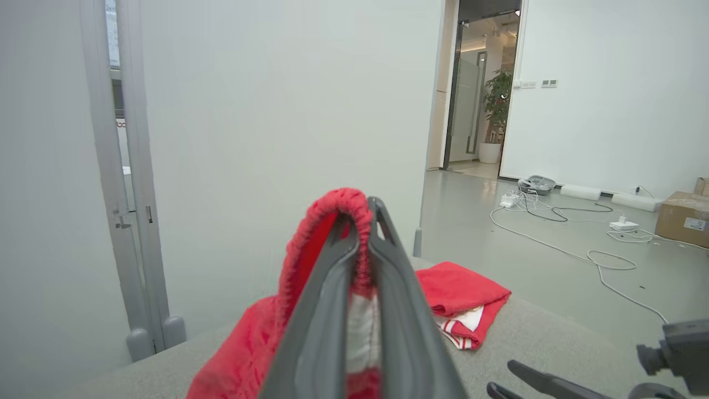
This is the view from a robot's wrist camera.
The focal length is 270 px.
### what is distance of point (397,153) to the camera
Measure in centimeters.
Close to 104.2 cm.

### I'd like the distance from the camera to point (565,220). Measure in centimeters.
Point (565,220) sits about 227.2 cm away.

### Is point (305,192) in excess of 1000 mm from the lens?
No.

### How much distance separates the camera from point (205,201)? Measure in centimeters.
About 60.9 cm.

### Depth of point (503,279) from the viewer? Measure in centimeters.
It's roughly 139.2 cm from the lens.

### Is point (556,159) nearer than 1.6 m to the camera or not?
No.

